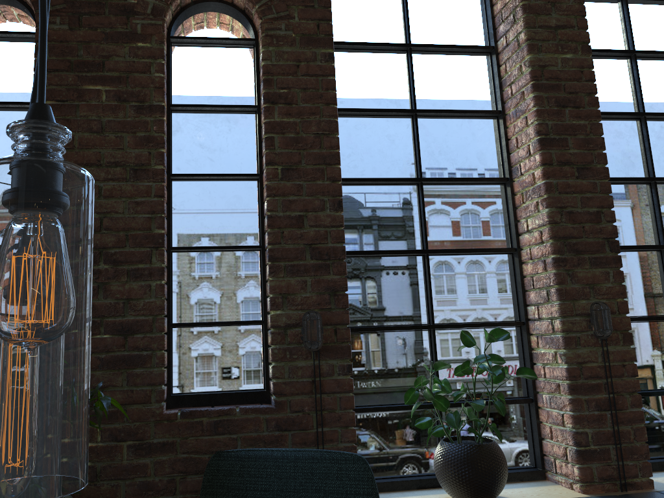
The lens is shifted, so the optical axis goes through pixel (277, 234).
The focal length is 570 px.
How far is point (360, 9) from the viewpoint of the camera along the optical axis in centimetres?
285

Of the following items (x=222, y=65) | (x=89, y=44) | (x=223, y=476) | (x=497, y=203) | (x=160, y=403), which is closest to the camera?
(x=223, y=476)

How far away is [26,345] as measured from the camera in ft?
1.16

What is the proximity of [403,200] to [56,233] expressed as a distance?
2.44 metres

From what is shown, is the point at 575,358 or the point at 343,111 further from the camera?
the point at 343,111

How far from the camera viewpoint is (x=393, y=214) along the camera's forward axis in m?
2.67

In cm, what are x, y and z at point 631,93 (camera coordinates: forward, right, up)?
(296, 183, 73)

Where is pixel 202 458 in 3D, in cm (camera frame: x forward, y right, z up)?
(210, -27, -83)

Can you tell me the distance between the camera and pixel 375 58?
281 centimetres

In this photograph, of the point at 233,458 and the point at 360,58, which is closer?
the point at 233,458

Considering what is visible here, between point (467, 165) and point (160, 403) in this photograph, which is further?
point (467, 165)

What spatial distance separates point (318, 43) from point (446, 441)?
1.77 metres

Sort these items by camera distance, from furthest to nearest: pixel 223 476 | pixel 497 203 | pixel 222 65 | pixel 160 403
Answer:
1. pixel 497 203
2. pixel 222 65
3. pixel 160 403
4. pixel 223 476

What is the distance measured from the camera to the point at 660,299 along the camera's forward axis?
277 cm

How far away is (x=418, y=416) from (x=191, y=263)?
120cm

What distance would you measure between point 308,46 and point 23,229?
7.41 feet

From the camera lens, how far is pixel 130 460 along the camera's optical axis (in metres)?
2.07

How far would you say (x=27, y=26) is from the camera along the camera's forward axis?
2461 millimetres

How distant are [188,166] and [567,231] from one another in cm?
165

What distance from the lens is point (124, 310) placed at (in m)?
2.17

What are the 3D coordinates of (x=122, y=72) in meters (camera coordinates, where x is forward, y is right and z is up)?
(2.33, -0.63, 0.66)

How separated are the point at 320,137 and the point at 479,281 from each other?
1.03 m

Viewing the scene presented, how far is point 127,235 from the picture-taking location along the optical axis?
2.23 meters
